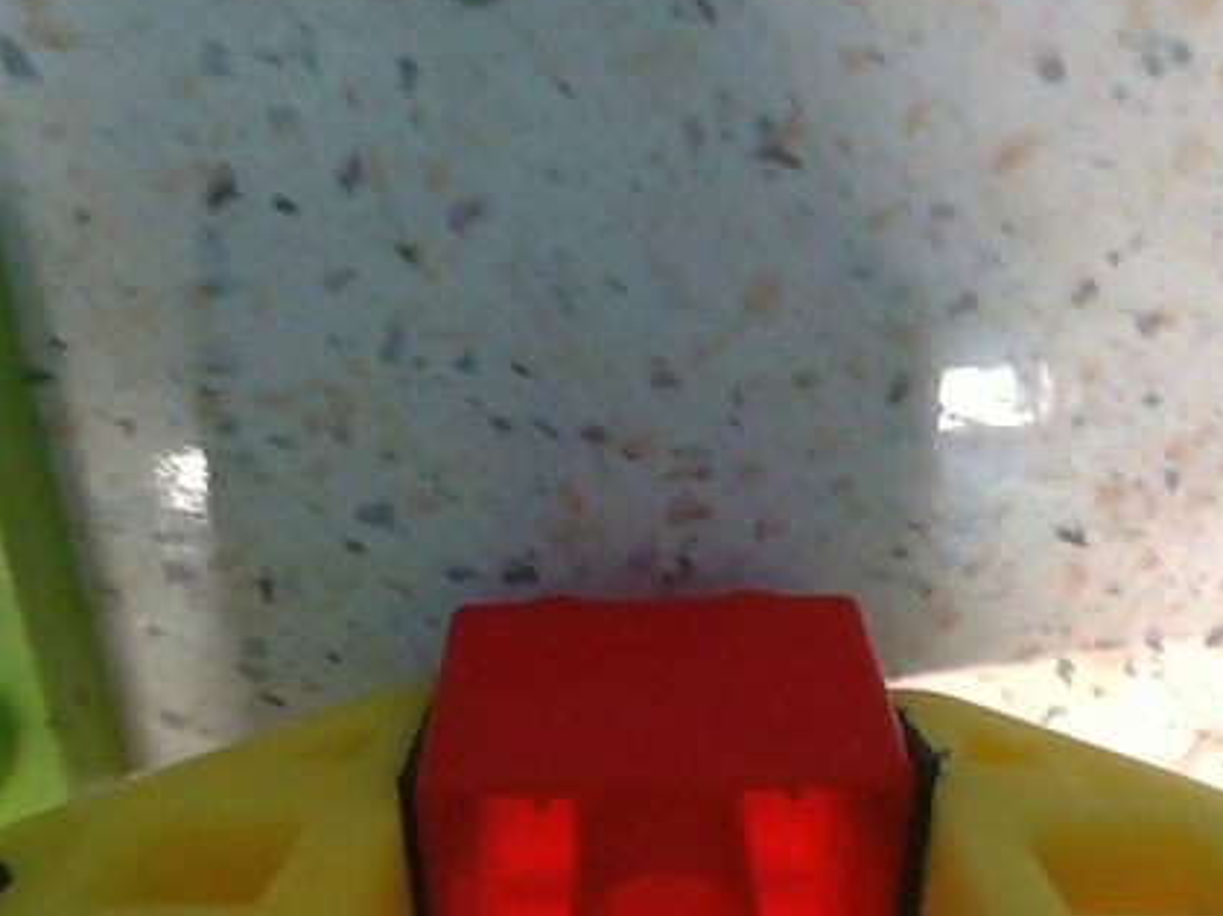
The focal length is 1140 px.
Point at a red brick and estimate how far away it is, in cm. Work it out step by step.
Location: (652, 783)
Edges: (407, 812), (912, 812)
Apparent size = 912 - 407 = 505 px
Actual size ≈ 3.3 cm
Depth = focal length × actual size / apparent size = 1140 × 3.3 / 505 = 7.4 cm
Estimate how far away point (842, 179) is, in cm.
8.4
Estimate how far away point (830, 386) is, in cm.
9.0
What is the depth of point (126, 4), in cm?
7.4
